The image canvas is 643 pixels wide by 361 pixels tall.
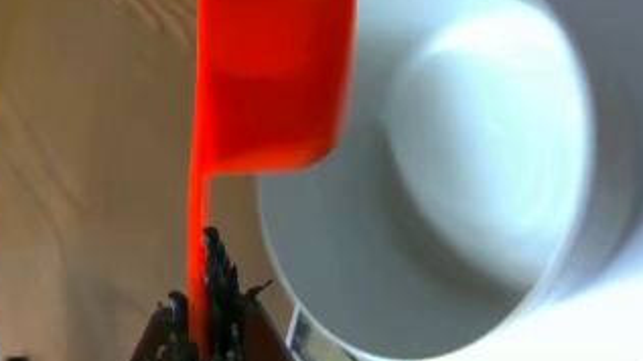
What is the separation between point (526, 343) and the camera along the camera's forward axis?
0.708ft

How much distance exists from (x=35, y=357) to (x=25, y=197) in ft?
0.590

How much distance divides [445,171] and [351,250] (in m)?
0.041

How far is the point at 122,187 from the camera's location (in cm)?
51.5

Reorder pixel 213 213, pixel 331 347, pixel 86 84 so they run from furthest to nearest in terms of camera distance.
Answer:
pixel 86 84
pixel 213 213
pixel 331 347

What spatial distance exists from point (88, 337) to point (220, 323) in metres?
0.509

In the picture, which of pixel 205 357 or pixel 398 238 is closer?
pixel 205 357

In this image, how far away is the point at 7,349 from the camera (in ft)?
2.344

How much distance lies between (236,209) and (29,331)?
392mm

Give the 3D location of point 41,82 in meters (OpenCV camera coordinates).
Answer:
(-0.318, -0.111, 0.705)

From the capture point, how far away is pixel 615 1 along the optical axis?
0.196 meters

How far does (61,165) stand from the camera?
0.627m

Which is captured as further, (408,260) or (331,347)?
(331,347)

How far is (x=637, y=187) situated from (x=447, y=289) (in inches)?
2.54

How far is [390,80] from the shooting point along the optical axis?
0.242m

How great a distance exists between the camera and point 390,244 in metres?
0.242

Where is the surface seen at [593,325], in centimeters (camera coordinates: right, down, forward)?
(7.1, 3.8, 19.9)

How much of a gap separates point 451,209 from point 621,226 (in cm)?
5.7

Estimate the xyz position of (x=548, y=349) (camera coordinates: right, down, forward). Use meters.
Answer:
(0.063, 0.048, 0.210)

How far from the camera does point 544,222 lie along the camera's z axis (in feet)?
0.675

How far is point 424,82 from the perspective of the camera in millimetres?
236

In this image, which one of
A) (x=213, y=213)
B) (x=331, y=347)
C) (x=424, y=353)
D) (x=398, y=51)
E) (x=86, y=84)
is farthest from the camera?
(x=86, y=84)
